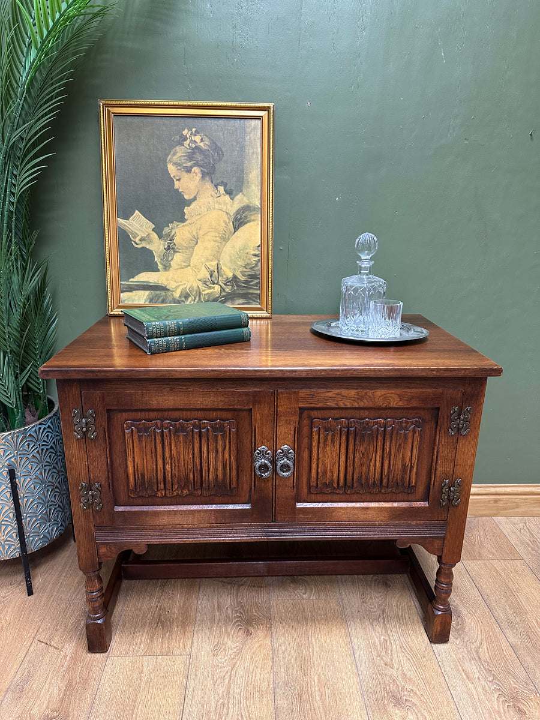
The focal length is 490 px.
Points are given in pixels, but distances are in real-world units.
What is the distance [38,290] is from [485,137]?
67.4 inches

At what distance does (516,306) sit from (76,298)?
1716 mm

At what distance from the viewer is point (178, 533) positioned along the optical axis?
144cm

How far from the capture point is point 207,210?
5.76 feet

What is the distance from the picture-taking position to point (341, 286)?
5.61ft

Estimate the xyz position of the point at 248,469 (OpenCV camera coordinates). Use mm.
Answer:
(-62, 312, 1405)

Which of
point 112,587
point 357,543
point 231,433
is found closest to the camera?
point 231,433

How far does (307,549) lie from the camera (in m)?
1.97

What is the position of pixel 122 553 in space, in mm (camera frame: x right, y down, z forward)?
(-553, 724, 1847)

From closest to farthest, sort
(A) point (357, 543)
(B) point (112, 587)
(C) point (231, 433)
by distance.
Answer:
(C) point (231, 433)
(B) point (112, 587)
(A) point (357, 543)

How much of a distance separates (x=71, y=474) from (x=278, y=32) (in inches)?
61.4

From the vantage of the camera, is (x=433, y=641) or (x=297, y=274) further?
(x=297, y=274)

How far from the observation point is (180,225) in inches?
69.4

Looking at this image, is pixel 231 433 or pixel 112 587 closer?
pixel 231 433

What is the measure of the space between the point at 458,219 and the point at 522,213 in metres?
0.25

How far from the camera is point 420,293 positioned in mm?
1923

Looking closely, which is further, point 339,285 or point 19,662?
point 339,285

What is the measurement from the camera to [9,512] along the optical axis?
167cm

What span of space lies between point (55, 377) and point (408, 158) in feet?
4.62

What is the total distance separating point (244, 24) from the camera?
165cm

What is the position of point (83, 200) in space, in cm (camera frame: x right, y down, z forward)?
(-67, -57, 177)

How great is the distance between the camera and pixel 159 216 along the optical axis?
1750 millimetres

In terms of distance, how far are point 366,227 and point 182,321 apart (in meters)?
0.85
